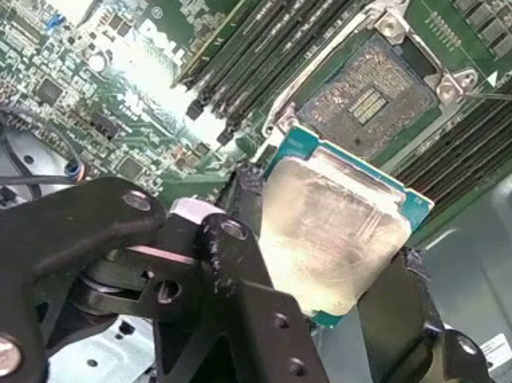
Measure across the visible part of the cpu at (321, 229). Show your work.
Physical size ~ 4.1 cm
Endpoints: (261, 193), (384, 267)
Apparent size = sqrt((384 - 261)**2 + (267 - 193)**2) = 144 px
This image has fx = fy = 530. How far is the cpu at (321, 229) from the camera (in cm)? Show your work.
Depth = focal length * physical size / apparent size = 530 * 4.1 / 144 = 15.1 cm
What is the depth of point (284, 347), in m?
0.081
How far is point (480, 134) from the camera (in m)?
0.294
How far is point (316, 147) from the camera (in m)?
0.144
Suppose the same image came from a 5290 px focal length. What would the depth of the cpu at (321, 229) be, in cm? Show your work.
Depth = focal length * physical size / apparent size = 5290 * 4.1 / 144 = 150.6 cm
